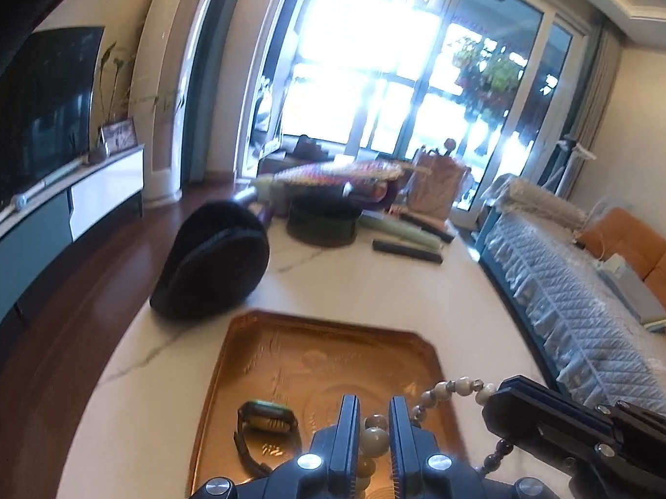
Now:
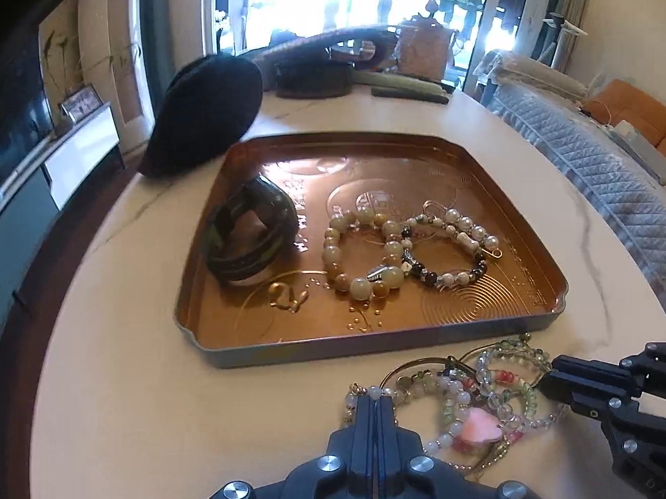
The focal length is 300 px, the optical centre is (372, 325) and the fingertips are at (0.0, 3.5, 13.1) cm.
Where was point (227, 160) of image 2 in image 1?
[230, 331]
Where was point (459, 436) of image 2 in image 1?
out of view
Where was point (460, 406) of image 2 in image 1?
out of view
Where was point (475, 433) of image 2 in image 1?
out of view
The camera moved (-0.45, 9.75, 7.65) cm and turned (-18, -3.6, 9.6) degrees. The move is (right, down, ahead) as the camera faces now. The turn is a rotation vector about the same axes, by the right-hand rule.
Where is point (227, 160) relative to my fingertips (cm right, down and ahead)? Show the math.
In image 1: (230, 331)
Lens distortion: too large to triangulate
Depth ≈ 23.5 cm
Right of the camera ≈ -14.1 cm
Down from the camera ≈ -16.2 cm
From the fingertips = (right, down, depth) − fingertips = (-14.1, -16.2, 23.5) − (0.0, 3.5, 13.1) = (-14.1, -19.7, 10.4) cm
Between the fingers? no
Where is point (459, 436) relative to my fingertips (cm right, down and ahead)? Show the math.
In image 1: out of view, so can't triangulate
Depth ≈ 13.4 cm
Right of the camera ≈ 4.2 cm
Down from the camera ≈ 5.4 cm
From the fingertips = (right, down, depth) − fingertips = (4.2, 5.4, 13.4) − (0.0, 3.5, 13.1) = (4.2, 1.9, 0.3) cm
Between the fingers? no
